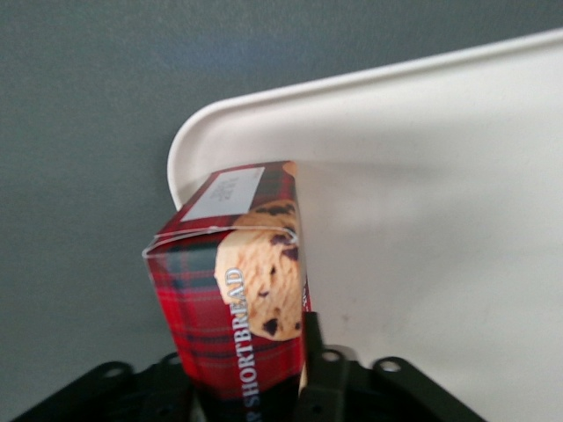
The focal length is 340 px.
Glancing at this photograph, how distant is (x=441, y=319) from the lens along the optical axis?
0.180m

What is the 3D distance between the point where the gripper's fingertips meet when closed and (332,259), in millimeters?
47

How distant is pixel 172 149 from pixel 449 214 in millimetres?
129

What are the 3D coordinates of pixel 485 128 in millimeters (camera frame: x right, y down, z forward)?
(84, -36, 142)

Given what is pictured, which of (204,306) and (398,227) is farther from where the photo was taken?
(398,227)

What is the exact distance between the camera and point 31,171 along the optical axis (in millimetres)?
157

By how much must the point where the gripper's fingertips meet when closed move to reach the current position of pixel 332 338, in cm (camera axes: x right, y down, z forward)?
(3.9, 1.5, 2.3)

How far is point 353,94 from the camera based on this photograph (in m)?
0.139

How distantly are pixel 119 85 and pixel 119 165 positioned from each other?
0.113 ft

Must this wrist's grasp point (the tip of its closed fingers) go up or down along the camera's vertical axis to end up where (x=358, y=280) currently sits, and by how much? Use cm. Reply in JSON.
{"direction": "up", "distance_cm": 1.9}

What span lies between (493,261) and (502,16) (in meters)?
0.107

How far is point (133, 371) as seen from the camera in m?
0.103

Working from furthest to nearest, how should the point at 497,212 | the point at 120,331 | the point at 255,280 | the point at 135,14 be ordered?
the point at 120,331
the point at 497,212
the point at 135,14
the point at 255,280

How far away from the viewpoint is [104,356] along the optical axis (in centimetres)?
19.5

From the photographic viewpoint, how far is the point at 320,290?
17.5 cm

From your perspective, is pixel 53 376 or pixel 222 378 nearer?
pixel 222 378

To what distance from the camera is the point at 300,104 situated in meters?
0.141

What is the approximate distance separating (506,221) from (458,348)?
0.249 ft

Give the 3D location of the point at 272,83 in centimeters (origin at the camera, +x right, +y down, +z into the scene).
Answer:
(-0.5, -5.4, 13.9)

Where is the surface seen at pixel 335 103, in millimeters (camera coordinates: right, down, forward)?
(21, -46, 140)

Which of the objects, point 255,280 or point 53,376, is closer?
point 255,280

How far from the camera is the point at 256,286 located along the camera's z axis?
0.084 metres

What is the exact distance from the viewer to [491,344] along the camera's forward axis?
0.185 metres

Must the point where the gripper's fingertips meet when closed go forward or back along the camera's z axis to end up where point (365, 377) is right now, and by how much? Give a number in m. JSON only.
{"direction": "back", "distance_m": 0.062}

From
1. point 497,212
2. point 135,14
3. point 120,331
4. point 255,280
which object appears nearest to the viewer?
point 255,280

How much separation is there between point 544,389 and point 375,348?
10.0 cm
